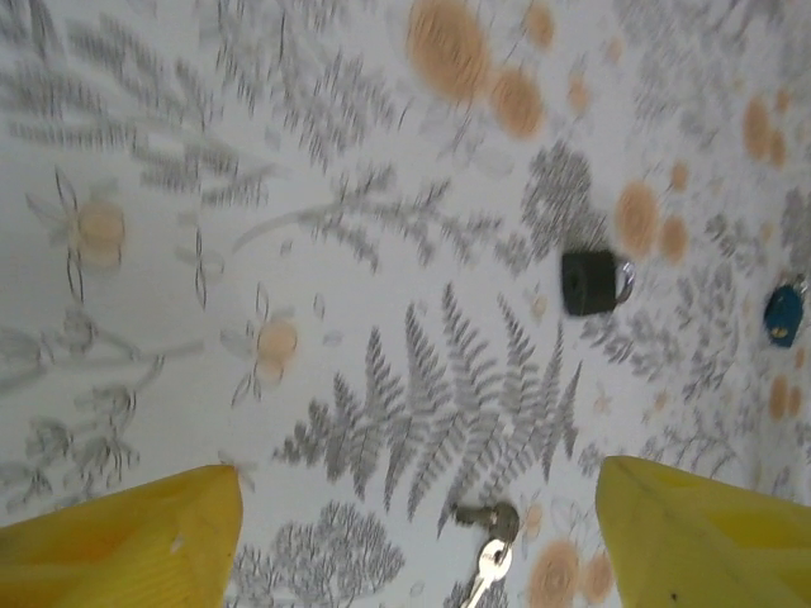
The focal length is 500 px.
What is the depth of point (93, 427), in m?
0.13
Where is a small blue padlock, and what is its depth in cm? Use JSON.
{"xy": [783, 309], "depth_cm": 37.9}
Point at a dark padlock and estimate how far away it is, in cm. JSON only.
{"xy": [589, 272], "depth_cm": 22.8}
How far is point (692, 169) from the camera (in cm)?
30.6
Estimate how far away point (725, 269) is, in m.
0.34
